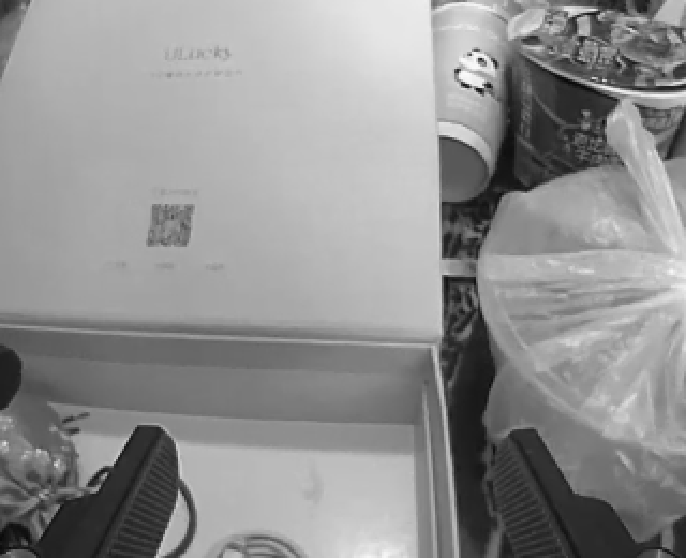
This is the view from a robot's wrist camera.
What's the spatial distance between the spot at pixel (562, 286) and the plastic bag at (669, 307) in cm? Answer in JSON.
{"estimate_cm": 3.9}
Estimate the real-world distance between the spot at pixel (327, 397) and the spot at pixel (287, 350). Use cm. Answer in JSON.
{"estimate_cm": 3.3}
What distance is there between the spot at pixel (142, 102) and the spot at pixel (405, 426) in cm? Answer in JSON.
{"estimate_cm": 19.1}
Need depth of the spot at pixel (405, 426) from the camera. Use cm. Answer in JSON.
{"estimate_cm": 27.6}
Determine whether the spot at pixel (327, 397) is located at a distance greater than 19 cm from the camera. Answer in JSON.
{"estimate": true}
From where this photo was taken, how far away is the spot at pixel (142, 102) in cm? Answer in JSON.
{"estimate_cm": 27.6}
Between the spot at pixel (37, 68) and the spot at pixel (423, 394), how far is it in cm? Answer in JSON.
{"estimate_cm": 24.8}
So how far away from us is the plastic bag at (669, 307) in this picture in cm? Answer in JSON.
{"estimate_cm": 19.7}
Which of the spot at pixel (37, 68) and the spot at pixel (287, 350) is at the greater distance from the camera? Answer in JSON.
{"estimate": "spot at pixel (37, 68)"}
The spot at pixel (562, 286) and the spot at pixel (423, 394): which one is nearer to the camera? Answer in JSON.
{"estimate": "spot at pixel (562, 286)"}
